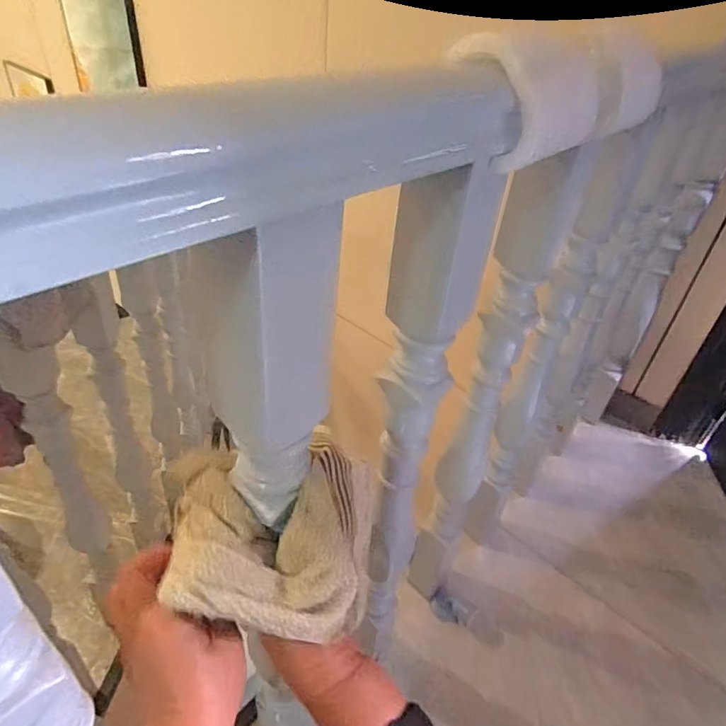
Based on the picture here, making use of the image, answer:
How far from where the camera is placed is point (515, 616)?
870 mm

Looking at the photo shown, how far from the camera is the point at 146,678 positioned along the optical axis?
13.03 inches

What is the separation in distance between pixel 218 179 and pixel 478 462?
600mm

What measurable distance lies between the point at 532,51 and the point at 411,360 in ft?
0.81

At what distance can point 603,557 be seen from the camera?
100.0cm

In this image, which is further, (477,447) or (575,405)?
(575,405)

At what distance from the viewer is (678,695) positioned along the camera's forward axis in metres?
0.81

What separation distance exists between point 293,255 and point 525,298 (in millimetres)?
386

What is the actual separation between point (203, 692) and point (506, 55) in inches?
17.46

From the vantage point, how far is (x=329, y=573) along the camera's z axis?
0.33m

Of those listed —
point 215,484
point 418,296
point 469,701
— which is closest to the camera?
point 215,484

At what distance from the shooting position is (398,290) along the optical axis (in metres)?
0.41

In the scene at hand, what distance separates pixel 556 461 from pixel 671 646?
1.309ft

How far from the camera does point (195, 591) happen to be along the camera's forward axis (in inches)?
12.49

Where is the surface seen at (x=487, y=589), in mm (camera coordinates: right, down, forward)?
(220, 400, 891)

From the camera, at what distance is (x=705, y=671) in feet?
2.81

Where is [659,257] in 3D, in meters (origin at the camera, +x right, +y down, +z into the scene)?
(0.584, -0.207, 0.996)

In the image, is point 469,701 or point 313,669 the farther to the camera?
point 469,701

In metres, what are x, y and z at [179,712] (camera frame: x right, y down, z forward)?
(-0.116, 0.221, 0.320)

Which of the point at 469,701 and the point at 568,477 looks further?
the point at 568,477

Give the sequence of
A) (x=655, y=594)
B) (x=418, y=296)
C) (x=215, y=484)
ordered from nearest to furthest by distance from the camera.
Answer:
(x=215, y=484) < (x=418, y=296) < (x=655, y=594)

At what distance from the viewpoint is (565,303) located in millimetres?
693

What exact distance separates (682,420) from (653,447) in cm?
9.3
